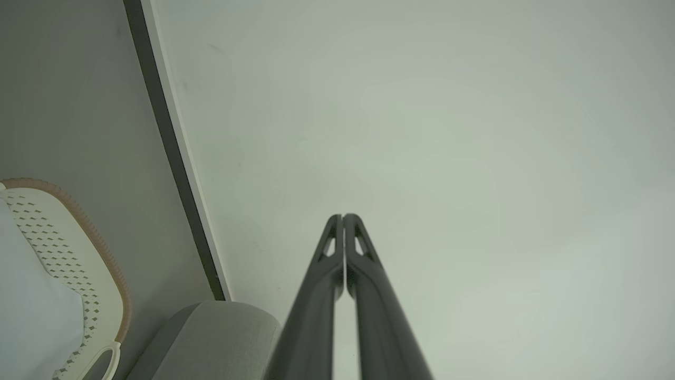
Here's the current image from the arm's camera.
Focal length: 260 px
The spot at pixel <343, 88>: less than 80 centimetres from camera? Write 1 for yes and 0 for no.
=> 1
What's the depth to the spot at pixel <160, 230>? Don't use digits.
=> Sixty-seven centimetres.
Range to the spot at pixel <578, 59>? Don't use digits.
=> Fifty-four centimetres.
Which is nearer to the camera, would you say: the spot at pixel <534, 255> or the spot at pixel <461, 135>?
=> The spot at pixel <461, 135>.
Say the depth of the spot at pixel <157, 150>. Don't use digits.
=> Sixty-five centimetres.
